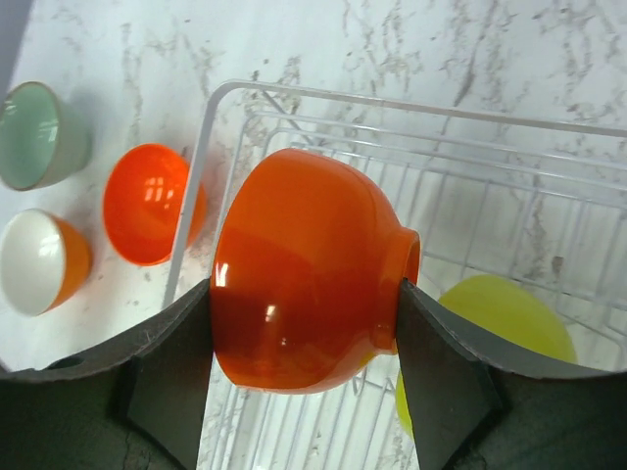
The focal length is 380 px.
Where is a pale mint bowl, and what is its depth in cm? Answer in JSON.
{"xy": [44, 134], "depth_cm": 46.0}
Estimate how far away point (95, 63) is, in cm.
46.8
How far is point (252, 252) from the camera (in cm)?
12.4
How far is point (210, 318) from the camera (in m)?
0.13
